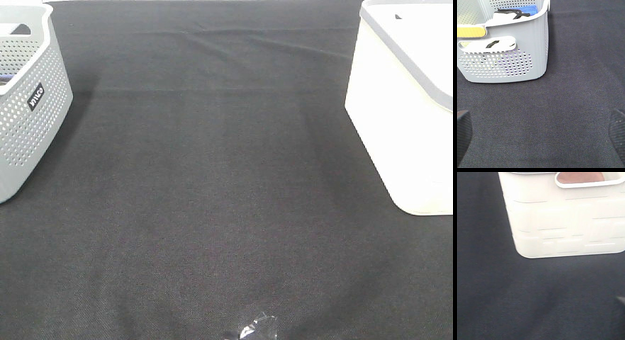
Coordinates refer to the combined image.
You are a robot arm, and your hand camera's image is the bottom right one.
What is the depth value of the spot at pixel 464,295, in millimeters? 379 mm
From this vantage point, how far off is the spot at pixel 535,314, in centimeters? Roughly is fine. 37 cm
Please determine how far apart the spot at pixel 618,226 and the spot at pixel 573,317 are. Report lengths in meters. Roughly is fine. 0.13 m
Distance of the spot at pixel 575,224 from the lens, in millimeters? 368 mm
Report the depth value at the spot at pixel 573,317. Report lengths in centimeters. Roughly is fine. 37 cm
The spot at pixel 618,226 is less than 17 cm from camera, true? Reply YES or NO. NO
